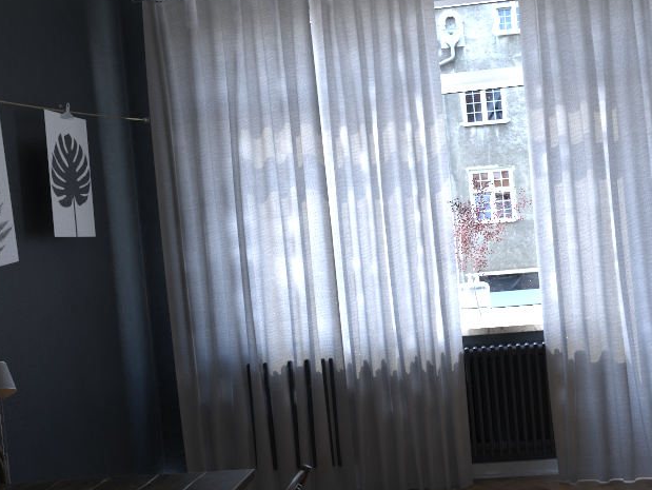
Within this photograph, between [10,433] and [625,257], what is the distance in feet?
9.87

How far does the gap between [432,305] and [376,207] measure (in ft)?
1.96

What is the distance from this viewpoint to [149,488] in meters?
2.89

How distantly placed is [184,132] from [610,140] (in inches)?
89.6

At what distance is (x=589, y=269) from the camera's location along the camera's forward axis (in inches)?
187

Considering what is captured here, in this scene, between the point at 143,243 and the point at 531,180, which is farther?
the point at 143,243

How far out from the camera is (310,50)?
502 centimetres

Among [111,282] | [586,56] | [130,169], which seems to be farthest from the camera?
[130,169]

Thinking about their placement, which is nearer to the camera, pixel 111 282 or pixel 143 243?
pixel 111 282

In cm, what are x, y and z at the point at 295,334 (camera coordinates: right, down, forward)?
(-16, 49, 512)

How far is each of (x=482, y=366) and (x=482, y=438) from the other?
392 millimetres

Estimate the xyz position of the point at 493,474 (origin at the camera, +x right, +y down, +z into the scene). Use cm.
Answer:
(92, 127, 508)

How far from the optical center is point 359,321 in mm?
5042

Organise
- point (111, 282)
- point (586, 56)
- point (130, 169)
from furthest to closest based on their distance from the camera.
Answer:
point (130, 169) > point (111, 282) > point (586, 56)

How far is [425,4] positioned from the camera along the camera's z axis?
16.0 ft

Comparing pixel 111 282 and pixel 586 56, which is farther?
pixel 111 282

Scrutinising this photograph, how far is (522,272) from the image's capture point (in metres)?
5.23

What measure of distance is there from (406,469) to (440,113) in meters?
1.92

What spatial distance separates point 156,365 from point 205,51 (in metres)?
1.80

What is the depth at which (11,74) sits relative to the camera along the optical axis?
4233 millimetres

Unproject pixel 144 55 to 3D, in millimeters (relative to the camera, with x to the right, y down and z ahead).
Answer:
(-1019, -1073, 5406)

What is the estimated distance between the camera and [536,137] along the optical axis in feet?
15.8

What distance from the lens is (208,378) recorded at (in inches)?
205
